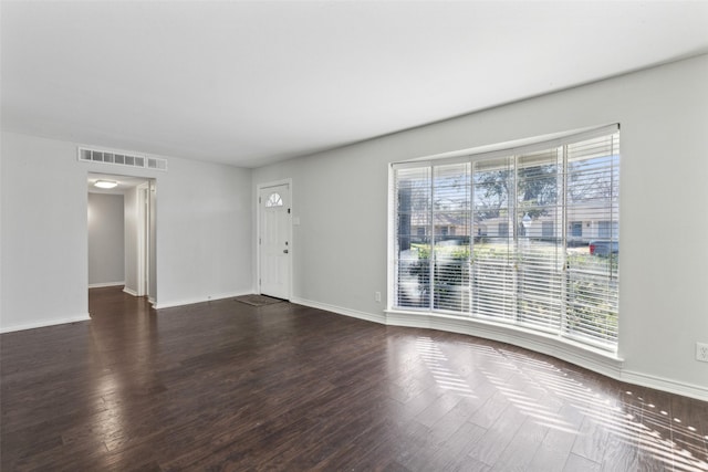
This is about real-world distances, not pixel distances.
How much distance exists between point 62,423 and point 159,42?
266 cm

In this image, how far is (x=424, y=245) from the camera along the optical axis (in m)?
4.24

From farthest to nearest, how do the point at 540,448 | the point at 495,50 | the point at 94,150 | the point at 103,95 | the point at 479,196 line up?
the point at 94,150, the point at 479,196, the point at 103,95, the point at 495,50, the point at 540,448

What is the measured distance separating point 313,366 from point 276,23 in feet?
9.09

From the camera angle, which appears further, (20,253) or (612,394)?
(20,253)

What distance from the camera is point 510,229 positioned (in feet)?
11.8

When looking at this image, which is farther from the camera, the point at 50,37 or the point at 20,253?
the point at 20,253

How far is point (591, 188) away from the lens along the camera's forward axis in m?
2.96

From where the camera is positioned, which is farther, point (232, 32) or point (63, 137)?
point (63, 137)

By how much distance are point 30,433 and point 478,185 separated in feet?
14.5

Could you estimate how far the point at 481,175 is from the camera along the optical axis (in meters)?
3.80

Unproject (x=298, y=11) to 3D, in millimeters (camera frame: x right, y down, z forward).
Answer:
(-328, -1319, 1857)

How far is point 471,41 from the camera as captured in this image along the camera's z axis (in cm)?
217

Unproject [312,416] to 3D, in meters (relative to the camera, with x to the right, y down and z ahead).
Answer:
(-0.29, 1.26, 2.21)

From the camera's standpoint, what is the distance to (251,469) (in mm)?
1711

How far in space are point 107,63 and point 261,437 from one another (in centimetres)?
291

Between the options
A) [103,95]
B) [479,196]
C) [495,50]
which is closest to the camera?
[495,50]

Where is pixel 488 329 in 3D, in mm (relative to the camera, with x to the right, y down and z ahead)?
(1582, 1107, 3721)

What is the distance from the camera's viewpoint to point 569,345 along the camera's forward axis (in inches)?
120

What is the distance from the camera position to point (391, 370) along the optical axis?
9.54 ft

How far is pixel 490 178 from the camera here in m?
3.73

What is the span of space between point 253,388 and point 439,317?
2428mm

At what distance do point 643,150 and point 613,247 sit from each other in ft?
2.73
